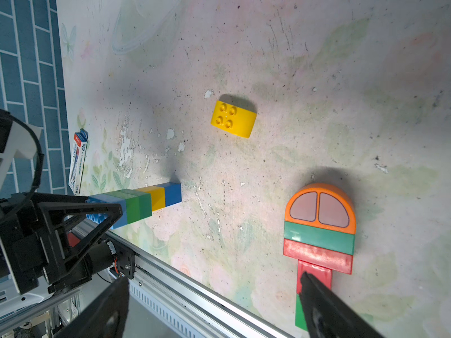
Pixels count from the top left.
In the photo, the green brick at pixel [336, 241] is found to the right of the gripper.
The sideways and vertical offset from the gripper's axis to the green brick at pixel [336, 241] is 4.6 inches to the right and 1.8 inches down.
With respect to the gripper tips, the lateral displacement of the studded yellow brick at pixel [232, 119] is 1.1 inches to the right.
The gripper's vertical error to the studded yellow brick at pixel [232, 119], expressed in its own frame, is 1.5 inches up.
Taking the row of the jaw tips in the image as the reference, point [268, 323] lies below it.
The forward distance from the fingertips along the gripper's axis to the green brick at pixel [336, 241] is 2.9 inches.
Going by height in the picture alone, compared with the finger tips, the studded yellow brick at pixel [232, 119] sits higher.
